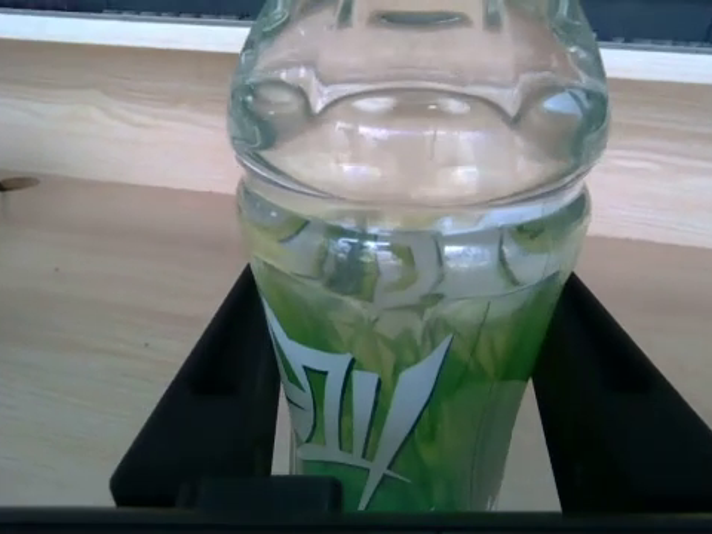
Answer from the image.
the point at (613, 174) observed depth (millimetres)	445
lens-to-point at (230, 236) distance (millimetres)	457
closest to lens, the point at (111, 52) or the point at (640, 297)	point at (640, 297)
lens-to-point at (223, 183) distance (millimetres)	552
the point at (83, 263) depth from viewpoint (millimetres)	407
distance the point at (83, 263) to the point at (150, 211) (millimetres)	115
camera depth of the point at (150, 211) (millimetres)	508
